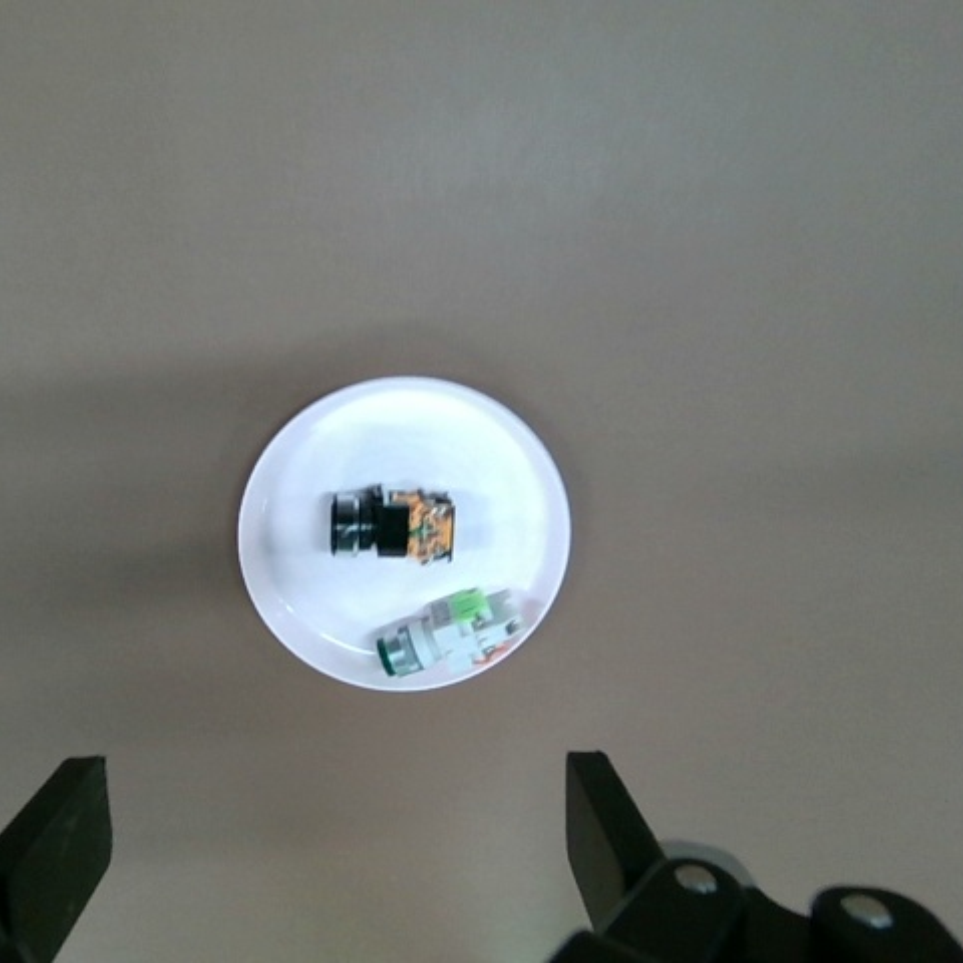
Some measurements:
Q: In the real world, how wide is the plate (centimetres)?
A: The width of the plate is 18.5 cm.
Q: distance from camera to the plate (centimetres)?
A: The plate has a depth from the camera of 42.7 cm.
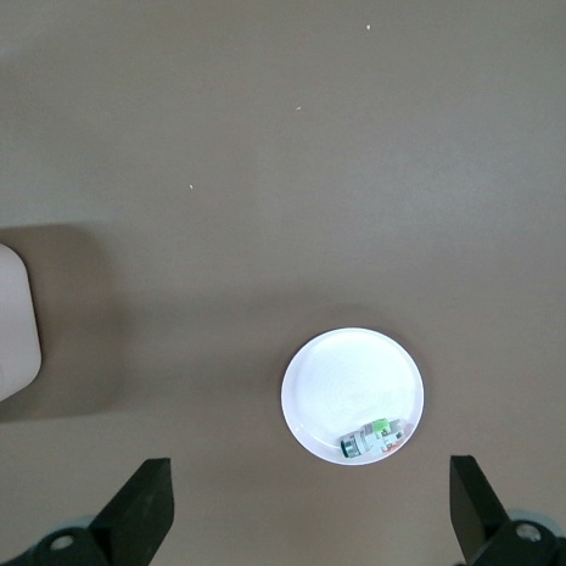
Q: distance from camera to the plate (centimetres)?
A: The plate has a depth from the camera of 61.9 cm.
